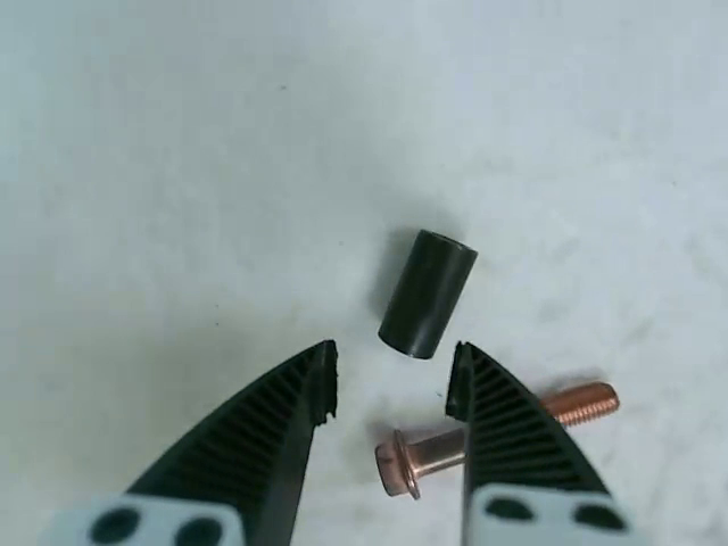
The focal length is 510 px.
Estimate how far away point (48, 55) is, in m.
0.156
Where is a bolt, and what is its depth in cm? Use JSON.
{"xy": [423, 453], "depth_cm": 15.6}
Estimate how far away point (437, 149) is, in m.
0.155
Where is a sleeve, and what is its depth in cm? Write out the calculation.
Location: (428, 292)
Edges: (401, 352), (450, 239)
Size in the image = √((450 - 401)² + (352 - 239)²) = 123 px
Actual size ≈ 3.6 cm
Distance from the camera = focal length × actual size / size in the image = 510 × 3.6 / 123 = 14.9 cm
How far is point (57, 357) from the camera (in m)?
0.170
